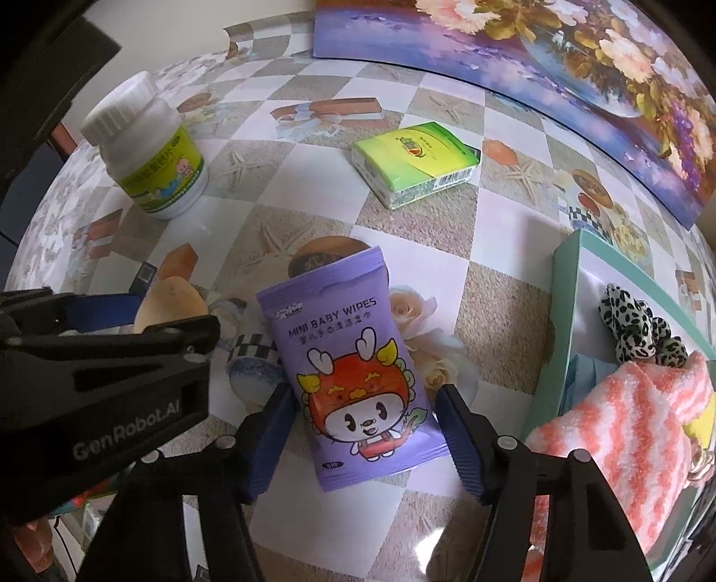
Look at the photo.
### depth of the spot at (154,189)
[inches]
About 4.7 in

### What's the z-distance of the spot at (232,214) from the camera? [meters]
About 0.152 m

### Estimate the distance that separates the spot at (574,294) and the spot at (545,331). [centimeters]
About 3.4 cm

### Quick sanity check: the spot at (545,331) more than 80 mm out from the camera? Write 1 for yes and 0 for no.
1

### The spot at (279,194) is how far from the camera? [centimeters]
About 15.5 cm

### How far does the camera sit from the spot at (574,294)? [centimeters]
About 10.4 cm

